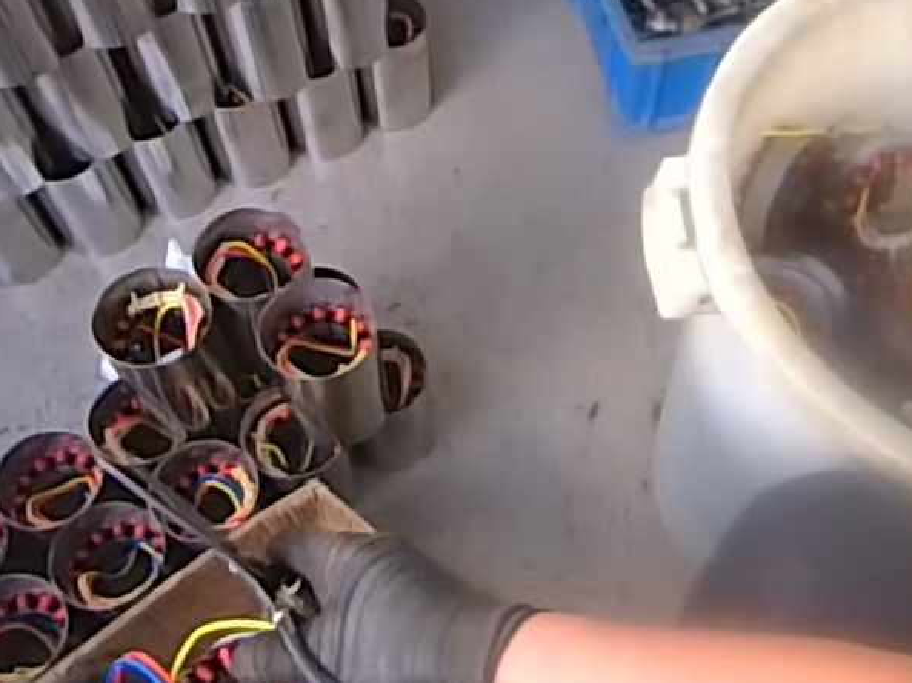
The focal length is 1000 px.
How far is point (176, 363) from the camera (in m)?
0.805
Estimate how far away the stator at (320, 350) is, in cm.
87.0
